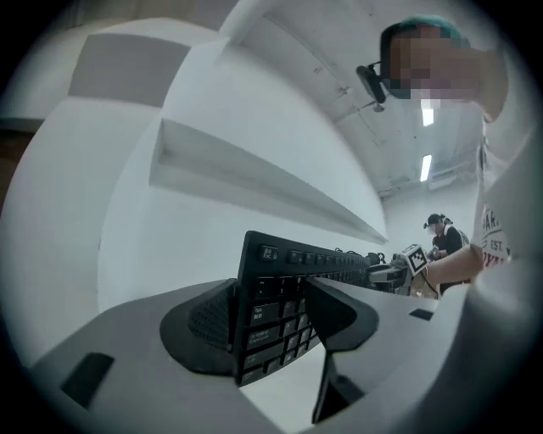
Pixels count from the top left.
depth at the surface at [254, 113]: 0.481 m
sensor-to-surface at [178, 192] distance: 0.387 m
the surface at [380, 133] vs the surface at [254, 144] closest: The surface at [254, 144]
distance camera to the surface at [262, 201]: 0.617 m
